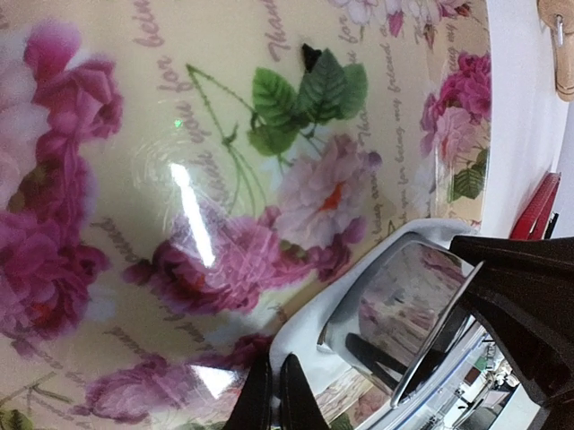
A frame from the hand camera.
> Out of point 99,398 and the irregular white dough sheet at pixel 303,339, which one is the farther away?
the irregular white dough sheet at pixel 303,339
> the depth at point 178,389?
7.9 centimetres
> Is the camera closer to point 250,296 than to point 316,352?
yep
